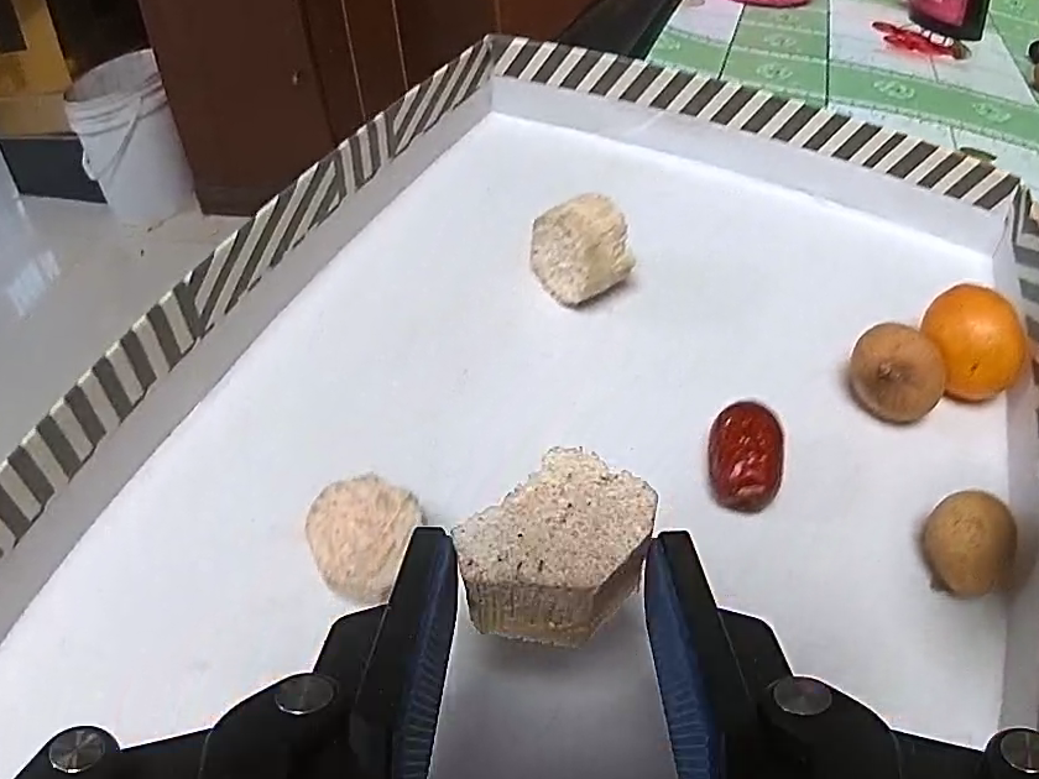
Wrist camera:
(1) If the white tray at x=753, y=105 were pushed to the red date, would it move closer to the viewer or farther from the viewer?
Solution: closer
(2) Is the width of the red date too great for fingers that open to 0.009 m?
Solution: yes
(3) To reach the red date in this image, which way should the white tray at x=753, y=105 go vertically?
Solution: down
